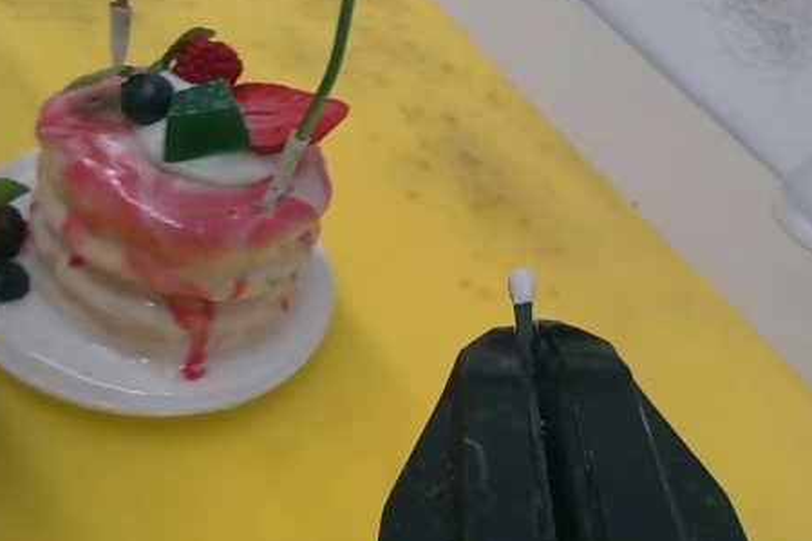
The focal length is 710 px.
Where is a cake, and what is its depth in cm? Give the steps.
Location: (172, 241)
Opposite edges: (38, 122), (306, 265)
Size in the image = sqrt((306 - 38)^2 + (265 - 122)^2) = 304 px
True size ≈ 8.5 cm
Depth = focal length * true size / size in the image = 710 * 8.5 / 304 = 19.9 cm
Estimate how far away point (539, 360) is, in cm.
8.6
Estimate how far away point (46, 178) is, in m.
0.199
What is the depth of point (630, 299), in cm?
38.5
